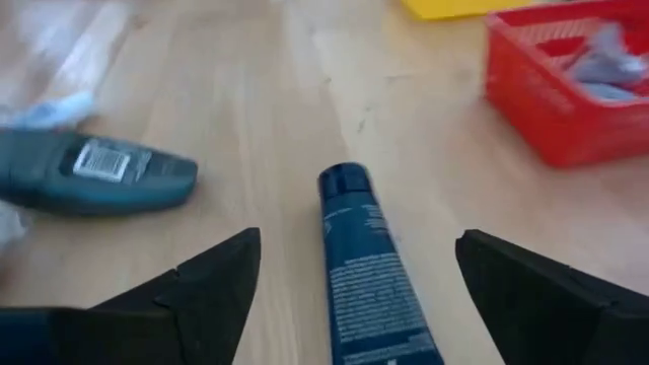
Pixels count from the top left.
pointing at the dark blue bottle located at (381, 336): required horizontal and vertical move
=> Right by 1.1 centimeters, then down by 4.4 centimeters.
